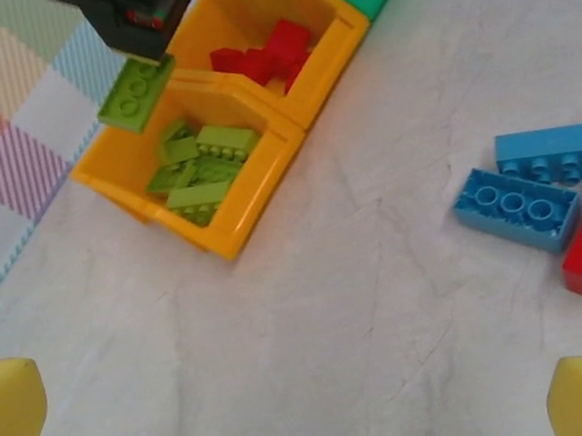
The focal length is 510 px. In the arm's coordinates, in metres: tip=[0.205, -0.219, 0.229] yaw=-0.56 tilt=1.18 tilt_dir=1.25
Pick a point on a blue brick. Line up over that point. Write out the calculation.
Blue brick: at (533, 214)
Where the gripper would land: below the image
Error right in the image: about 0.052 m
Error up in the image: about 0.140 m
Image right, in the arm's axes = (cos(yaw), sin(yaw)) = (cos(-0.56), sin(-0.56)) = (0.847, -0.531)
Image up, in the arm's axes = (-sin(yaw), cos(yaw)) = (0.531, 0.847)
Move = error right * image right + error up * image up = 0.052 * (0.847, -0.531) + 0.140 * (0.531, 0.847) = (0.118, 0.091) m
Target = tip + move = (0.205, -0.219) + (0.118, 0.091) = (0.323, -0.128) m
Distance to move = sqrt(0.118^2 + 0.091^2) = 0.149 m
Lined up already (within 0.02 m)? 0.149 >= 0.02, so no
